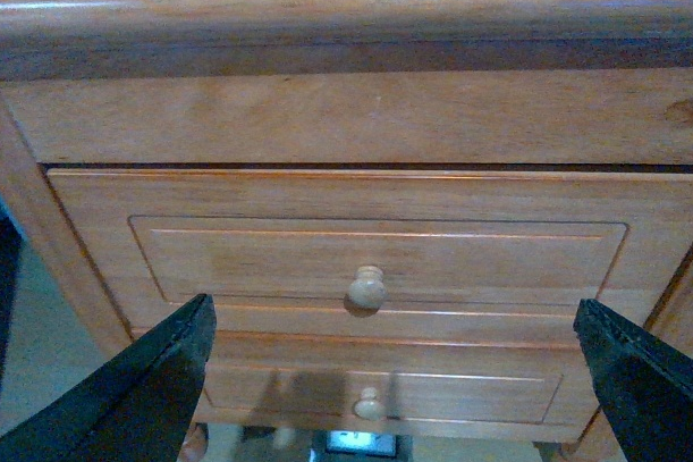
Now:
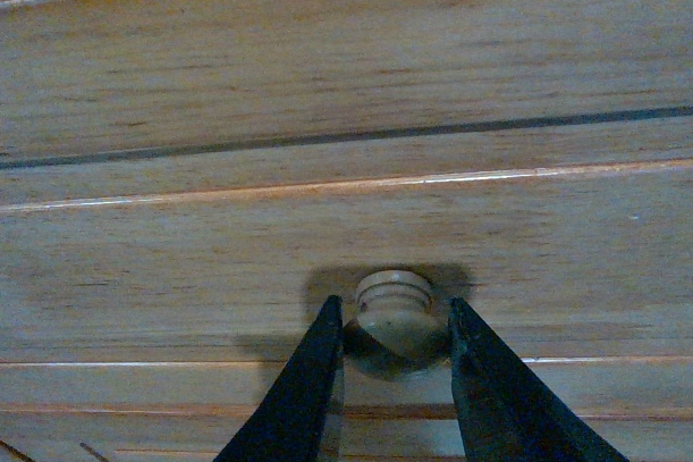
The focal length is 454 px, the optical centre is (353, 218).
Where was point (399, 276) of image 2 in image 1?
[372, 268]
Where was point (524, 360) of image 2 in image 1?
[422, 310]
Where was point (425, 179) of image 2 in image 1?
[384, 234]
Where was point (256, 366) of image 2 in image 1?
[305, 308]
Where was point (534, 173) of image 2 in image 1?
[418, 235]
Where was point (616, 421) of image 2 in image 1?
[467, 349]
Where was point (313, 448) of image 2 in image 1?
on the gripper
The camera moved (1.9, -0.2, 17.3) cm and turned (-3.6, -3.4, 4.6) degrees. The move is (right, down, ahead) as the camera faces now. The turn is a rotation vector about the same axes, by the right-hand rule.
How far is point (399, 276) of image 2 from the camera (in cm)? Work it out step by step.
Same point in image 1: (372, 268)
Lens distortion: small
With the camera's turn undone = (372, 268) rotated by (3.6, 3.4, -4.6) degrees = (402, 237)
Parallax in y = 237 - 276 = -39 px
Pixels from centre = 237 - 218 = 19 px
Depth = (focal length · move down - pixels from centre · move ahead) / parallax = (454 · (-0.2) - 19 · 17.3) / (-39) = (-90.8 - 328.7) / (-39) = -419.5 / (-39) = 10.8 cm
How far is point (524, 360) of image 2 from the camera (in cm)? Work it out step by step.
Same point in image 1: (422, 310)
Lens distortion: small
With the camera's turn undone = (422, 310) rotated by (3.6, 3.4, -4.6) degrees = (455, 275)
Parallax in y = 275 - 360 = -85 px
Pixels from centre = 275 - 218 = 57 px
Depth = (focal length · move down - pixels from centre · move ahead) / parallax = (454 · (-0.2) - 57 · 17.3) / (-85) = (-90.8 - 986.1) / (-85) = -1076.9 / (-85) = 12.7 cm
